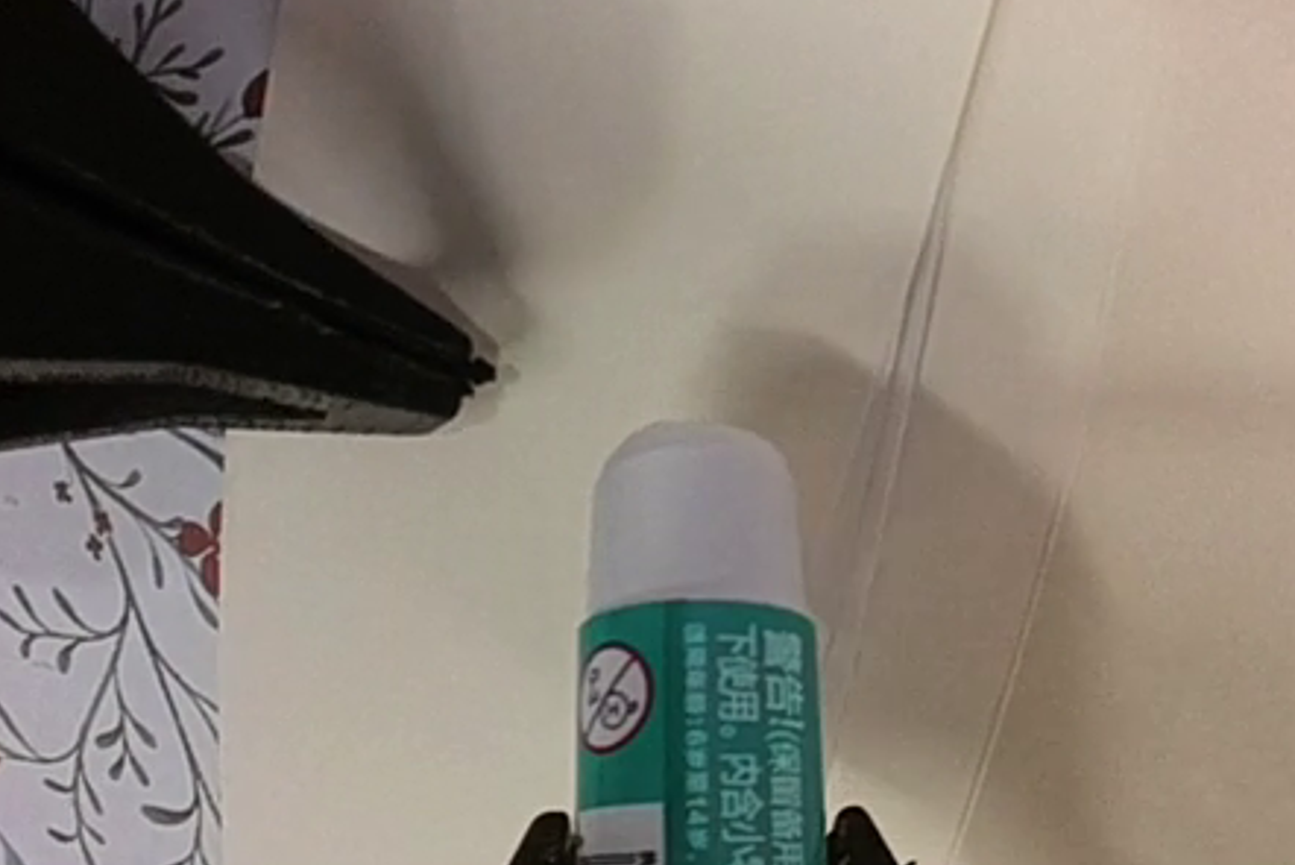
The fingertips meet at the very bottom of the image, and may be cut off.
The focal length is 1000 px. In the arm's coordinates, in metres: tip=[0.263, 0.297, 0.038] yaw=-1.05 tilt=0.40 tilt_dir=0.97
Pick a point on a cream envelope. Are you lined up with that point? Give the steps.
Cream envelope: pixel (903, 104)
Going straight down, the gripper lands at: (741, 729)
Error right in the image ≈ 0.020 m
Error up in the image ≈ 0.077 m
Image right, in the arm's axes = (cos(yaw), sin(yaw)) = (cos(-1.05), sin(-1.05)) = (0.498, -0.867)
Image up, in the arm's axes = (-sin(yaw), cos(yaw)) = (0.867, 0.498)
Move = error right × image right + error up × image up = 0.020 × (0.498, -0.867) + 0.077 × (0.867, 0.498) = (0.077, 0.021) m
New position = tip + move = (0.263, 0.297) + (0.077, 0.021) = (0.340, 0.318) m
Distance to move = √(0.077² + 0.021²) = 0.080 m
Lined up (within 0.02 m)? 0.080 ≥ 0.02, so no
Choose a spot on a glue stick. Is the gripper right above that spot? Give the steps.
Glue stick: pixel (701, 822)
Going straight down, the gripper lands at: (741, 729)
Error right in the image ≈ 0.003 m
Error up in the image ≈ 0.013 m (measured parallel to the ground, though from here the point appears below the landing spot)
Image right, in the arm's axes = (cos(yaw), sin(yaw)) = (cos(-1.05), sin(-1.05)) = (0.498, -0.867)
Image up, in the arm's axes = (-sin(yaw), cos(yaw)) = (0.867, 0.498)
Move = error right × image right + error up × image up = 0.003 × (0.498, -0.867) + 0.013 × (0.867, 0.498) = (0.013, 0.004) m
New position = tip + move = (0.263, 0.297) + (0.013, 0.004) = (0.276, 0.301) m
Distance to move = √(0.013² + 0.004²) = 0.014 m
Lined up (within 0.02 m)? 0.014 < 0.02, so yes
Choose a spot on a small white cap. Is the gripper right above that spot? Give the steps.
Small white cap: pixel (695, 499)
Going straight down, the gripper lands at: (741, 729)
Error right in the image ≈ -0.001 m
Error up in the image ≈ 0.037 m
Image right, in the arm's axes = (cos(yaw), sin(yaw)) = (cos(-1.05), sin(-1.05)) = (0.498, -0.867)
Image up, in the arm's axes = (-sin(yaw), cos(yaw)) = (0.867, 0.498)
Move = error right × image right + error up × image up = -0.001 × (0.498, -0.867) + 0.037 × (0.867, 0.498) = (0.032, 0.019) m
New position = tip + move = (0.263, 0.297) + (0.032, 0.019) = (0.295, 0.316) m
Distance to move = √(0.032² + 0.019²) = 0.037 m
Lined up (within 0.02 m)? 0.037 ≥ 0.02, so no
